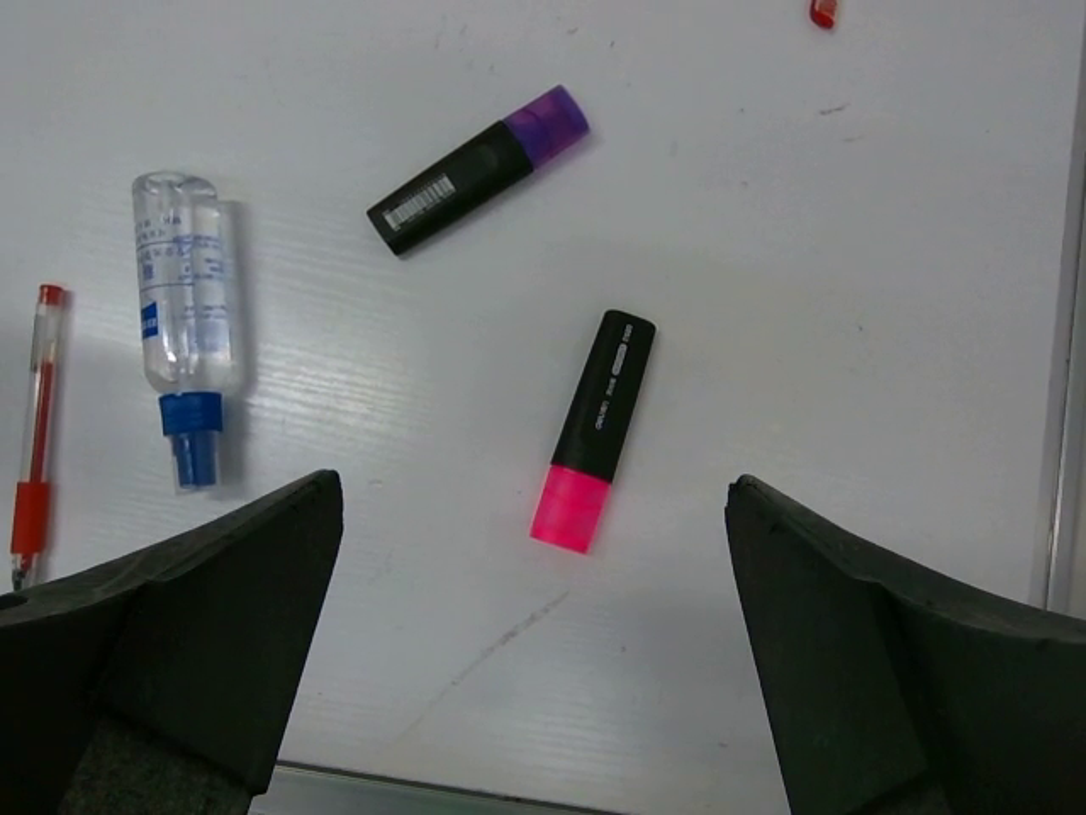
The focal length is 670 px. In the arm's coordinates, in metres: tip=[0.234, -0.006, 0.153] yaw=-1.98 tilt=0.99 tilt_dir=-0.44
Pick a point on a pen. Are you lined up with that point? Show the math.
Pen: at (31, 491)
Where the gripper would land if it went straight down: (529, 484)
Gap right in the picture ≈ -0.206 m
Gap up in the picture ≈ -0.004 m
Picture right, in the arm's axes = (cos(yaw), sin(yaw)) = (cos(-1.98), sin(-1.98)) = (-0.398, -0.917)
Picture up, in the arm's axes = (-sin(yaw), cos(yaw)) = (0.917, -0.398)
Move = gap right × picture right + gap up × picture up = -0.206 × (-0.398, -0.917) + (-0.004) × (0.917, -0.398) = (0.078, 0.190) m
New position = tip + move = (0.234, -0.006) + (0.078, 0.190) = (0.312, 0.184) m
Distance to move = √(0.078² + 0.190²) = 0.205 m
Lined up (within 0.02 m)? 0.205 ≥ 0.02, so no
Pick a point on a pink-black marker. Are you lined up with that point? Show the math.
Pink-black marker: at (601, 411)
Where the gripper would land if it went straight down: (529, 484)
Gap right in the picture ≈ 0.030 m
Gap up in the picture ≈ 0.031 m
Picture right, in the arm's axes = (cos(yaw), sin(yaw)) = (cos(-1.98), sin(-1.98)) = (-0.398, -0.917)
Picture up, in the arm's axes = (-sin(yaw), cos(yaw)) = (0.917, -0.398)
Move = gap right × picture right + gap up × picture up = 0.030 × (-0.398, -0.917) + 0.031 × (0.917, -0.398) = (0.016, -0.040) m
New position = tip + move = (0.234, -0.006) + (0.016, -0.040) = (0.250, -0.046) m
Distance to move = √(0.016² + (-0.040)²) = 0.043 m
Lined up (within 0.02 m)? 0.043 ≥ 0.02, so no
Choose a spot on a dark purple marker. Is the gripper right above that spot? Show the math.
Dark purple marker: at (533, 134)
Where the gripper would land if it went straight down: (529, 484)
Gap right in the picture ≈ 0.001 m
Gap up in the picture ≈ 0.152 m
Picture right, in the arm's axes = (cos(yaw), sin(yaw)) = (cos(-1.98), sin(-1.98)) = (-0.398, -0.917)
Picture up, in the arm's axes = (-sin(yaw), cos(yaw)) = (0.917, -0.398)
Move = gap right × picture right + gap up × picture up = 0.001 × (-0.398, -0.917) + 0.152 × (0.917, -0.398) = (0.139, -0.061) m
New position = tip + move = (0.234, -0.006) + (0.139, -0.061) = (0.373, -0.067) m
Distance to move = √(0.139² + (-0.061)²) = 0.152 m
Lined up (within 0.02 m)? 0.152 ≥ 0.02, so no
